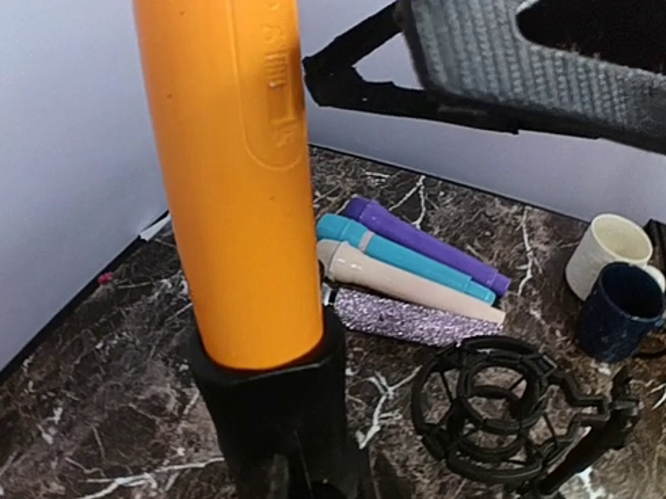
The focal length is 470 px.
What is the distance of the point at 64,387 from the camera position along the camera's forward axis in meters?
0.425

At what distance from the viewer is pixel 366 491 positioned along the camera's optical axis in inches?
2.98

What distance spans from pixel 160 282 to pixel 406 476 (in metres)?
0.361

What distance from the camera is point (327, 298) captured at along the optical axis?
0.490 meters

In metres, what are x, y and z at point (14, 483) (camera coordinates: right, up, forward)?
(-0.303, -0.231, 0.336)

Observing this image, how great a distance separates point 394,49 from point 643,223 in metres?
0.527

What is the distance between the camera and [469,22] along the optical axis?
5.4 centimetres

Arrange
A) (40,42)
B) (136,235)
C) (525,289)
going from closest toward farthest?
(40,42)
(525,289)
(136,235)

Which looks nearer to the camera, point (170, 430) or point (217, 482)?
point (217, 482)

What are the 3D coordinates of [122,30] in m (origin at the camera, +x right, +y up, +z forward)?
(-0.254, 0.264, 0.481)

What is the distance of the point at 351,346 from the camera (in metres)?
0.492

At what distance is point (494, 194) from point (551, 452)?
57.6 cm

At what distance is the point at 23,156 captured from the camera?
41.1 cm

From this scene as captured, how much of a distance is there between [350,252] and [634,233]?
374 mm

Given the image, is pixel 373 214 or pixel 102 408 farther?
pixel 373 214

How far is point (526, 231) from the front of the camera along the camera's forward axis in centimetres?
64.5

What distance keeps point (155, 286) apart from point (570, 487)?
0.510 meters

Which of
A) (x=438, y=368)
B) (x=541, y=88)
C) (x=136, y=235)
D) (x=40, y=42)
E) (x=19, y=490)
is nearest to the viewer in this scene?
(x=541, y=88)

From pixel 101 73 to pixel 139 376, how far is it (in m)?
0.349

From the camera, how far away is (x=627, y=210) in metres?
0.694

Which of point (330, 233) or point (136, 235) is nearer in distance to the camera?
point (330, 233)

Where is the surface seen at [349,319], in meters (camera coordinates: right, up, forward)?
(0.017, -0.073, 0.483)

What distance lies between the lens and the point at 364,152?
84.5 centimetres
